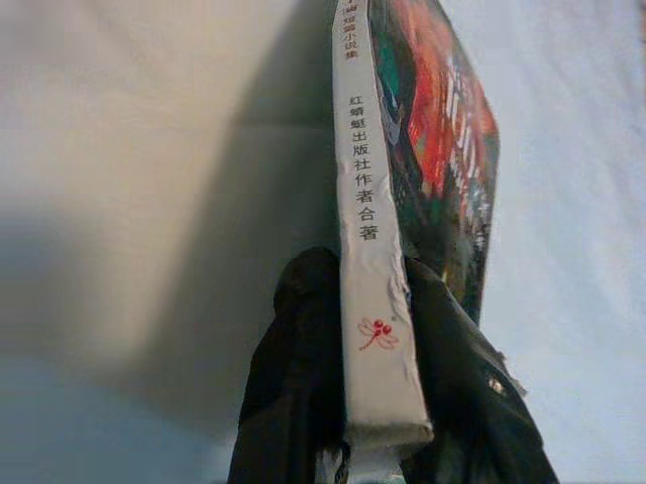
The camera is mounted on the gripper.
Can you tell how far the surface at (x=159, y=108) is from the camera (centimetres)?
Maybe 11.7 centimetres.

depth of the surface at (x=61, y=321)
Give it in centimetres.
Maybe 9.4 centimetres.

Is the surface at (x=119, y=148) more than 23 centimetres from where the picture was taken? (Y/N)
N

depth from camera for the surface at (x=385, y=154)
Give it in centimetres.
I'd estimate 8.4 centimetres.

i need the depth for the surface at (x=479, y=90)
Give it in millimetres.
217 millimetres or so.

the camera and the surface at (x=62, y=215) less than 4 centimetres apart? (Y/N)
N

